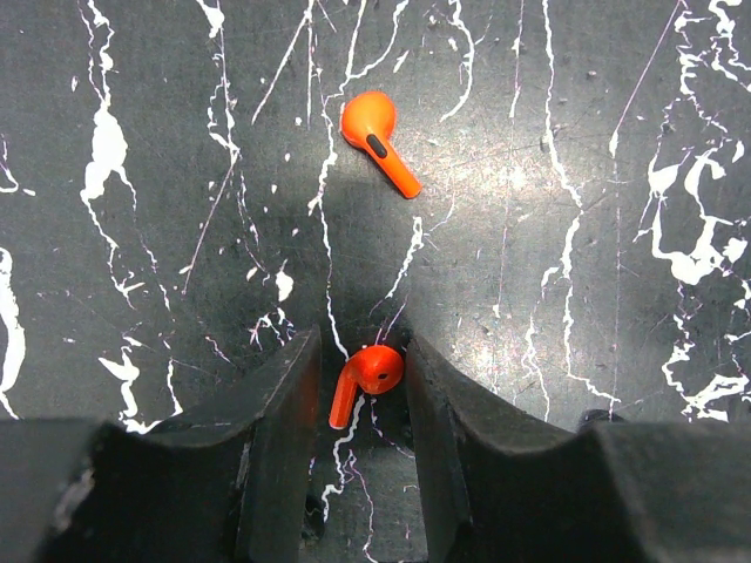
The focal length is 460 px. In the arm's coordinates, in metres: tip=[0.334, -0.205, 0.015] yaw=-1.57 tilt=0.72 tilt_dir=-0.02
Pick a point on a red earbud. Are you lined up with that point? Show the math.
Red earbud: pixel (373, 370)
Going straight down, the gripper lands at: (361, 342)
Gap right in the image ≈ 0.004 m
Gap up in the image ≈ -0.007 m
Image right, in the arm's axes = (cos(yaw), sin(yaw)) = (cos(-1.57), sin(-1.57)) = (0.001, -1.000)
Image up, in the arm's axes = (-sin(yaw), cos(yaw)) = (1.000, 0.001)
Move = gap right * image right + gap up * image up = 0.004 * (0.001, -1.000) + (-0.007) * (1.000, 0.001) = (-0.007, -0.004) m
Goal = tip + move = (0.334, -0.205) + (-0.007, -0.004) = (0.327, -0.209) m
Length of the move = sqrt((-0.007)^2 + (-0.004)^2) = 0.008 m
Lined up (within 0.02 m)? 0.008 < 0.02, so yes
